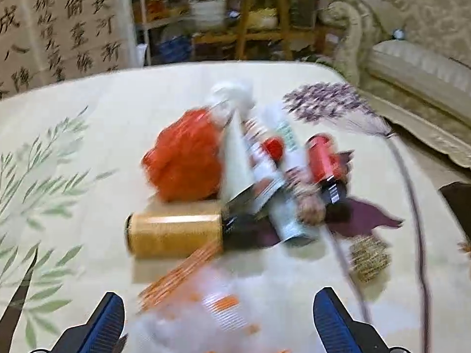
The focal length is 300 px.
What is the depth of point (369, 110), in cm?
28.9
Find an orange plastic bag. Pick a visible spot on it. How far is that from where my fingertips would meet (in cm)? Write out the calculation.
Where the fingertips would meet: pixel (217, 297), depth: about 13.1 cm
Orange plastic bag: pixel (182, 164), depth: about 18.0 cm
Ahead = object depth - fingertip depth = 18.0 - 13.1 = 4.9 cm
Right of the fingertips: about -2.1 cm
Down from the fingertips: about -6.8 cm
Straight-line distance = sqrt(ahead^2 + right^2 + down^2) = sqrt(4.9^2 + (-2.1)^2 + (-6.8)^2) = 8.6 cm
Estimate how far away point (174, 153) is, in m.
0.178
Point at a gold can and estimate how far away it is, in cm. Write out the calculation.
Position in the image: (171, 229)
Edge pixels: (125, 234), (222, 227)
Size in pixels = sqrt((222 - 125)^2 + (234 - 227)^2) = 97 px
Physical size: about 5.2 cm
Depth = focal length * physical size / size in pixels = 300 * 5.2 / 97 = 16.1 cm
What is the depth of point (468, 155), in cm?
109.3
